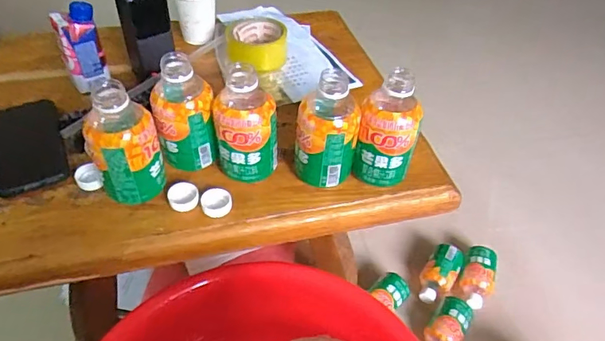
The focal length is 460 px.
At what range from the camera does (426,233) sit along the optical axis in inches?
42.11

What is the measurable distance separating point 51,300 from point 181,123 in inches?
24.09

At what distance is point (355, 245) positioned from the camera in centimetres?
106.5

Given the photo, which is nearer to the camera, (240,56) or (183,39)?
(240,56)

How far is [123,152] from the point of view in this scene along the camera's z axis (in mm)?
436

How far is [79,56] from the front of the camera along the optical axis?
596mm

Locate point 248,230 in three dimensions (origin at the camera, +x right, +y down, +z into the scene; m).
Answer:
(-0.059, 0.066, 0.500)

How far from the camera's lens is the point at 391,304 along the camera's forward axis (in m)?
0.900

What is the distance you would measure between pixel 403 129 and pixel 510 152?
174.7 cm

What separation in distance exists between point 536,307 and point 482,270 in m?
0.224

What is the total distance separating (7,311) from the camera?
882 mm

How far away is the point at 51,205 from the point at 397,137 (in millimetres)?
380

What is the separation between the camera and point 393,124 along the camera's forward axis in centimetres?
47.1

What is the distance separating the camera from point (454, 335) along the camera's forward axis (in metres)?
0.857

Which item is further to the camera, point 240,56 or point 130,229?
point 240,56

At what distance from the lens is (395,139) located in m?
0.480

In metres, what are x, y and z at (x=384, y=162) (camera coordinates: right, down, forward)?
(0.089, -0.009, 0.500)

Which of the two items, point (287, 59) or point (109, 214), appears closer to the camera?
point (109, 214)

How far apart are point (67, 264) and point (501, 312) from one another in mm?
831

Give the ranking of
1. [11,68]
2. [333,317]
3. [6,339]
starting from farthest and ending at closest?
[6,339], [11,68], [333,317]

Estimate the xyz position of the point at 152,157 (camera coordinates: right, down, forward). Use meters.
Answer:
(-0.153, -0.013, 0.467)

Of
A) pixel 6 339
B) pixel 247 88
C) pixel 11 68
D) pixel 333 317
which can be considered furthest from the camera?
pixel 6 339

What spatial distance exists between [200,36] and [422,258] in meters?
0.686
